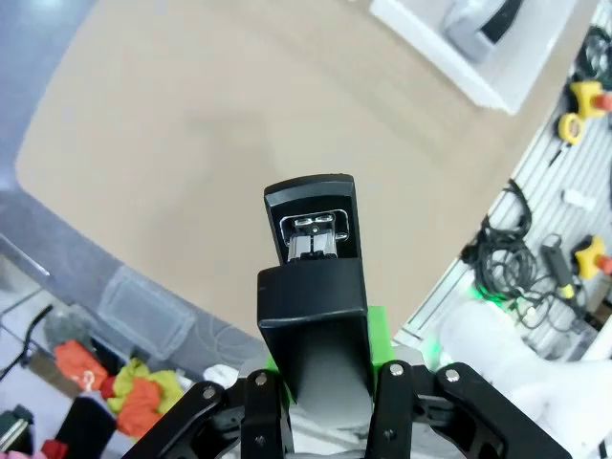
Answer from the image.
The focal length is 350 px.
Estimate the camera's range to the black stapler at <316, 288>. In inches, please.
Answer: 3.7 inches.
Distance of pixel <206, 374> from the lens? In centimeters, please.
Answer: Around 146.3 centimeters.
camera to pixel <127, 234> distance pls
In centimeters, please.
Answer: 40.1 centimeters.
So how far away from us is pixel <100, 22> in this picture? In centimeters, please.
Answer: Roughly 31.5 centimeters.
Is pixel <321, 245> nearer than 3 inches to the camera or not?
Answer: nope
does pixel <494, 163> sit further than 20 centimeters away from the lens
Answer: yep
